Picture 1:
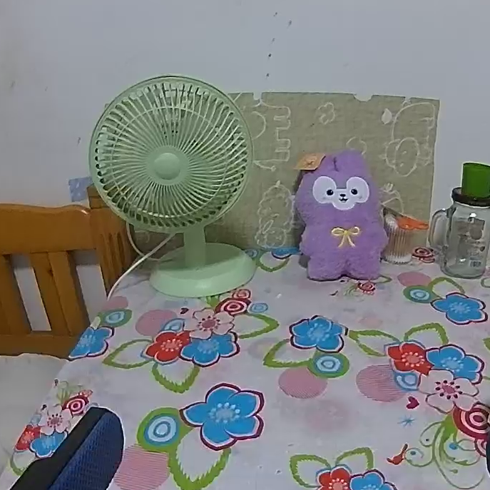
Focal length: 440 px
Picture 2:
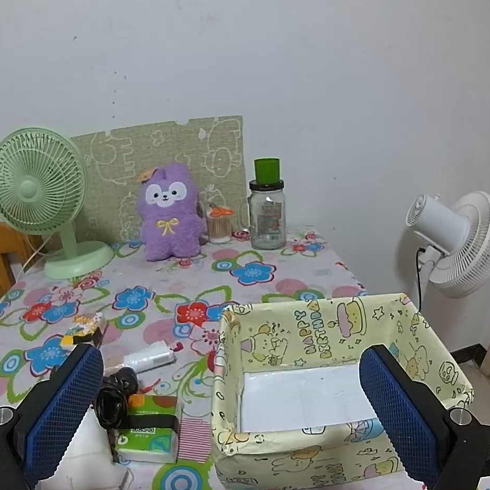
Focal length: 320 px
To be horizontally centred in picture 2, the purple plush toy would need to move right.
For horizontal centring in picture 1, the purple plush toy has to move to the left.
